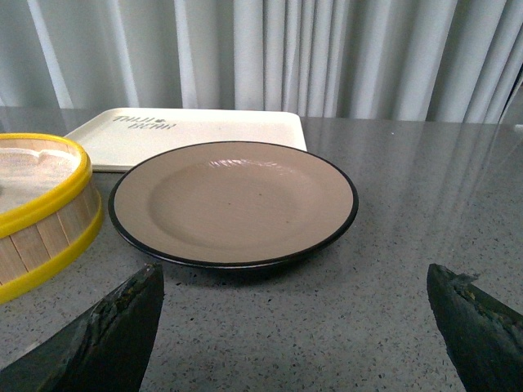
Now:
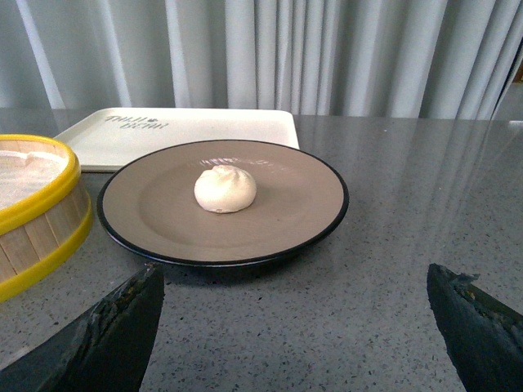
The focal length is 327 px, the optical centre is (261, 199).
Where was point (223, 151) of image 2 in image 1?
[231, 152]
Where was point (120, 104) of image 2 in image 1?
[128, 104]
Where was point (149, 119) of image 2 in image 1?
[156, 120]
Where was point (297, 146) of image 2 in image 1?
[304, 148]
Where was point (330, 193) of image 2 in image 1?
[339, 195]
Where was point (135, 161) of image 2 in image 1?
[145, 161]
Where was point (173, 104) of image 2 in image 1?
[180, 105]
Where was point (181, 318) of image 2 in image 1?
[192, 319]
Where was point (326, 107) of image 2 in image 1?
[333, 109]
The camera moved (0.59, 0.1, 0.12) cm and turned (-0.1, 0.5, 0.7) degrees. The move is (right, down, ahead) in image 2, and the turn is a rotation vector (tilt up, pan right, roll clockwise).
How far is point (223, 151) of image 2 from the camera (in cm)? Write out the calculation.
Same point in image 1: (231, 152)
Lens distortion: small
With the camera's turn undone = (231, 152) rotated by (0.1, -0.5, -0.7) degrees = (228, 152)
Parallax in x = 228 - 223 = 5 px, too small to triangulate
Estimated depth ≈ 38.3 cm
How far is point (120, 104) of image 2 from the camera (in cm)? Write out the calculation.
Same point in image 1: (128, 104)
Lens distortion: small
With the camera's turn undone = (128, 104) rotated by (0.1, -0.5, -0.7) degrees = (123, 105)
Parallax in x = 123 - 120 = 3 px, too small to triangulate
Estimated depth ≈ 70.3 cm
